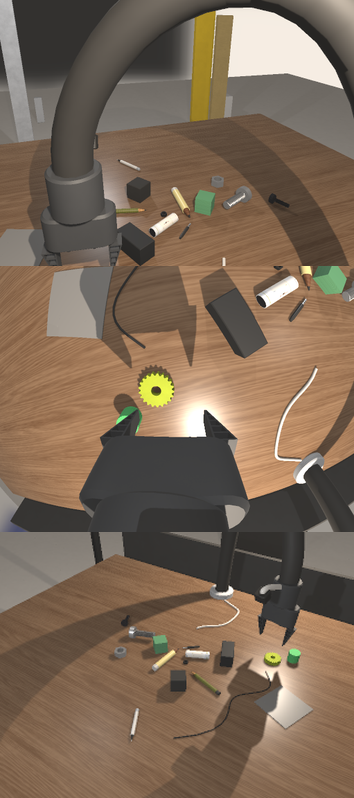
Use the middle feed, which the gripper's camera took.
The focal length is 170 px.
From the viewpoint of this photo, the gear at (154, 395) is 0.231m away.
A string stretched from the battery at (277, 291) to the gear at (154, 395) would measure 0.220m.
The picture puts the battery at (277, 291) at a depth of 0.164m.
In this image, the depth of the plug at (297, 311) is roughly 0.183m.
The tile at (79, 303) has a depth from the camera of 0.186m.
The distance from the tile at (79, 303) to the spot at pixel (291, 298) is 0.306m.
